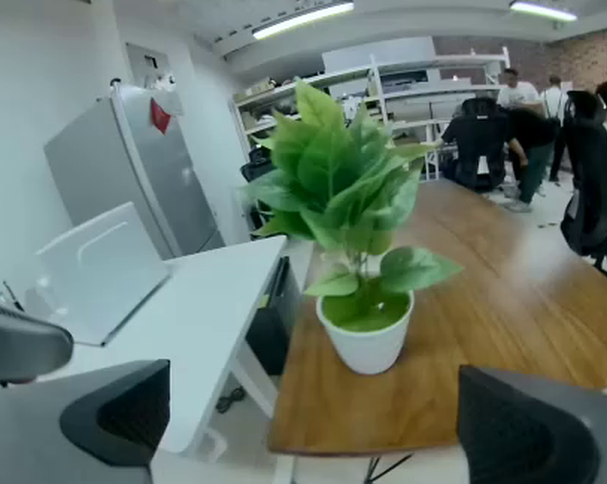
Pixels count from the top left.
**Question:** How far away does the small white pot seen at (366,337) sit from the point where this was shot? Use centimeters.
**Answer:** 20.2 cm

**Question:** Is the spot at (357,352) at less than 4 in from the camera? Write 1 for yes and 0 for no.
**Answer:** 0

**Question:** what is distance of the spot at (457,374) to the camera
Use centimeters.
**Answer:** 20.4 cm

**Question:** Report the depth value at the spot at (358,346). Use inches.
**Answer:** 8.4 in

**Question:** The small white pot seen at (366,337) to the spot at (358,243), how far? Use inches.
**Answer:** 3.6 in

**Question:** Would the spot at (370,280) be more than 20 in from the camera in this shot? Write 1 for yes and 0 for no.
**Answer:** 0

